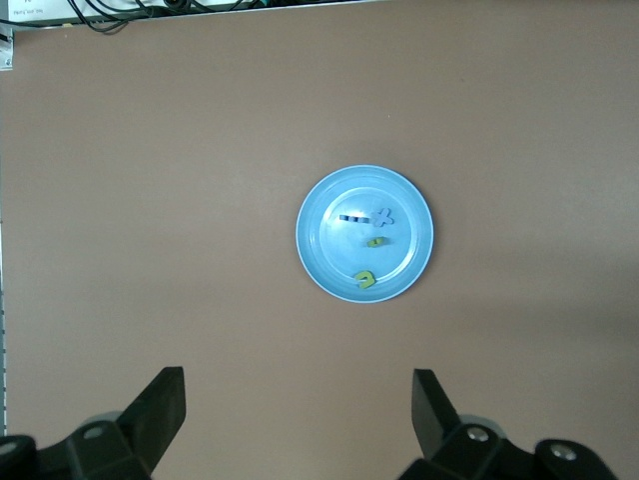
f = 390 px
- Which sits further from the lens, point (478,123) or point (172,176)?
- That's point (172,176).
- Report the depth value at the blue plate located at (365,234).
- Around 0.577 m.
- Is point (547,360) further away from the camera than point (158,202)?
- No.
